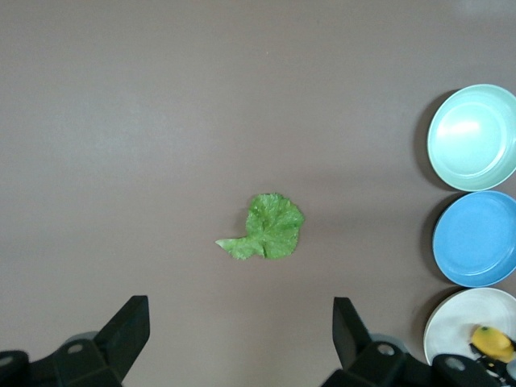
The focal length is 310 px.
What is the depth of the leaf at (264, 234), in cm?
59.9
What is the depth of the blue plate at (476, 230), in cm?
65.0
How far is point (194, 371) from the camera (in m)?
0.646
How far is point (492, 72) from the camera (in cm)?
59.2
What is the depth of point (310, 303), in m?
0.640
